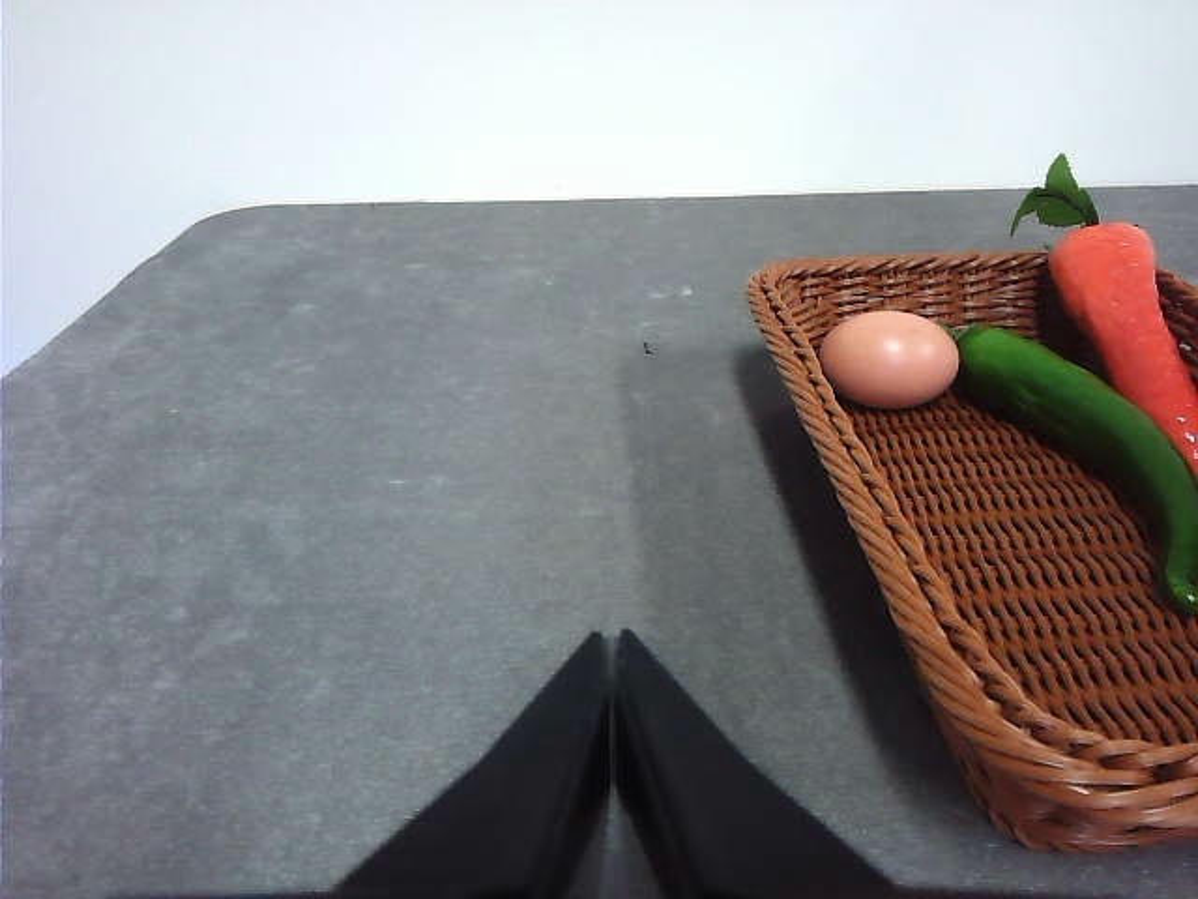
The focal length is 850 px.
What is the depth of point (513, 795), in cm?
7.9
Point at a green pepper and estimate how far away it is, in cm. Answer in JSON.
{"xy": [1013, 373], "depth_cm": 36.9}
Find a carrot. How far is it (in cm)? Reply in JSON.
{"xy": [1105, 263], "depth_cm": 37.5}
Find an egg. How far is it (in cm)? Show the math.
Pixel: (888, 360)
Endpoints: (888, 311), (888, 407)
Apparent span = 407 - 311 = 96 px
Real span ≈ 4.4 cm
Distance from the camera = focal length × real span / apparent span = 850 × 4.4 / 96 = 39.0 cm
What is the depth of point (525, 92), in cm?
67.2
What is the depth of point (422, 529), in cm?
34.5
